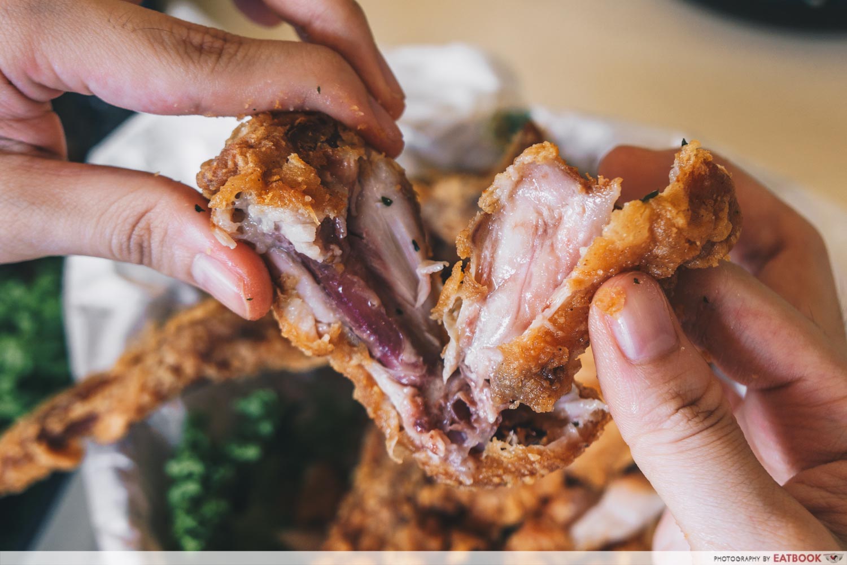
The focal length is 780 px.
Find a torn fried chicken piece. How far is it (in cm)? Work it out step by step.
Pixel: (481, 308)
Endpoints: (218, 232), (714, 262)
Size in pixels = sqrt((714 - 218)**2 + (262 - 232)**2) = 497 px
True size ~ 8.7 cm
Depth = focal length * true size / size in pixels = 780 * 8.7 / 497 = 13.7 cm
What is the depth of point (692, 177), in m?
0.120
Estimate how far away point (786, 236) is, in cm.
17.9
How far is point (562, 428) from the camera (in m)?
0.145
